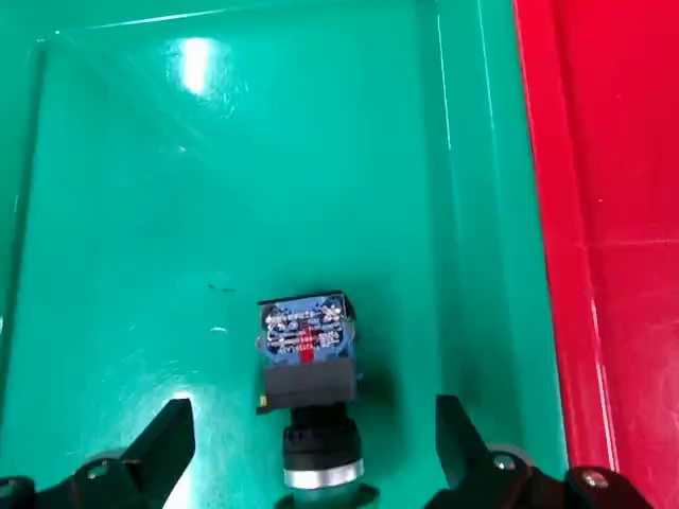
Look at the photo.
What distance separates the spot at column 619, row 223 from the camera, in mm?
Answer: 170 mm
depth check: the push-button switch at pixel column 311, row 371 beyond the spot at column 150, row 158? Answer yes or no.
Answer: no
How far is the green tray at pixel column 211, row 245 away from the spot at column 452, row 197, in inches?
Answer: 4.4 in
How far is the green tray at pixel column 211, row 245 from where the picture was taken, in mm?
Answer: 192 mm
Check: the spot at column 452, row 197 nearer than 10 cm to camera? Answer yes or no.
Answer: no
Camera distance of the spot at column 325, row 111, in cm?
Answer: 19.7 cm
